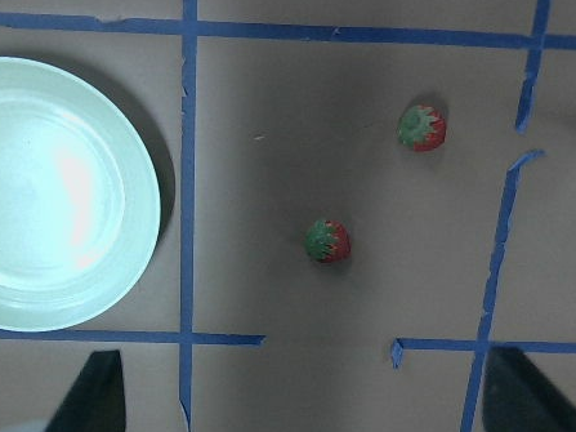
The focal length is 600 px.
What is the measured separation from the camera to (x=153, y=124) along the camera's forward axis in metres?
0.42

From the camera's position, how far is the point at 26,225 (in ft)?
1.42

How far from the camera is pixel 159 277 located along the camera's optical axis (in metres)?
0.46

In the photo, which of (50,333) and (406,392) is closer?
(50,333)

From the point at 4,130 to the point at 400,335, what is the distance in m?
0.34

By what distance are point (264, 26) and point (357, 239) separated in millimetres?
169

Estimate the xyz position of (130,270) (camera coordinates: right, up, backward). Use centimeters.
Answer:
(-11.5, -3.9, -43.5)

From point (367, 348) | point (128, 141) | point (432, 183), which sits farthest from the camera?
point (367, 348)

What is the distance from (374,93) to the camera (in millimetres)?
426

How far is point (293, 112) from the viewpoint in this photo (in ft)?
1.40

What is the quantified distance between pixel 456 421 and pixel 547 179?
21.5 centimetres

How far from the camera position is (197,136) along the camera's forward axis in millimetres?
427

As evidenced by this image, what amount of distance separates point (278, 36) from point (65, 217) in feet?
0.66

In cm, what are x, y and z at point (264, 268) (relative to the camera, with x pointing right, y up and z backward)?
(-1.8, -4.1, -46.2)

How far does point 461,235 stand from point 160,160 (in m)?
0.23

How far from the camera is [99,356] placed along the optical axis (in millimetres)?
135

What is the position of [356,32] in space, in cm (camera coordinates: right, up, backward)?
(4.6, 12.4, -41.2)

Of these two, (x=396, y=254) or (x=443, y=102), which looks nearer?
(x=443, y=102)

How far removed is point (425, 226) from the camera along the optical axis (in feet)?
1.51

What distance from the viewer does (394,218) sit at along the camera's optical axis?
45.6 centimetres

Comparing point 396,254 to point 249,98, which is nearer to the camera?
point 249,98

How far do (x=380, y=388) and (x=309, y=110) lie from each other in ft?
0.78

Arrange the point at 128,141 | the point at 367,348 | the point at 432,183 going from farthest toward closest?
the point at 367,348 → the point at 432,183 → the point at 128,141
